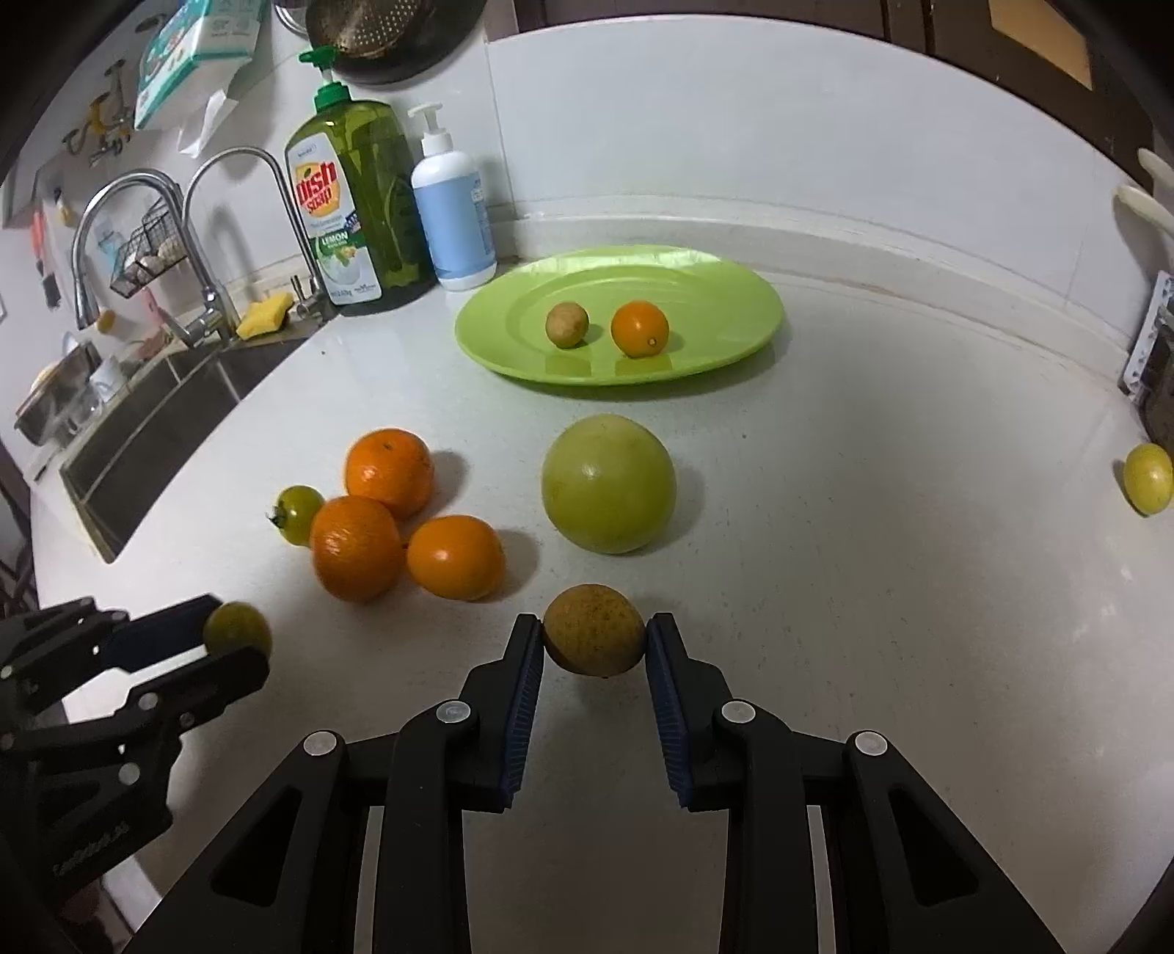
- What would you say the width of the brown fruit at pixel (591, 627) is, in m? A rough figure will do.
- 0.03 m.
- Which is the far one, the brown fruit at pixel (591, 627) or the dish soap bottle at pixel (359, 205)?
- The dish soap bottle.
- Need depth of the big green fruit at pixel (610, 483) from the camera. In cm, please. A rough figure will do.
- 15 cm.
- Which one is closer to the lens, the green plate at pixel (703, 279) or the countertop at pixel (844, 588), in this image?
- The countertop.
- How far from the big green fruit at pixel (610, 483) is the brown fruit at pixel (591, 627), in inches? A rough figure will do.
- 2 in.
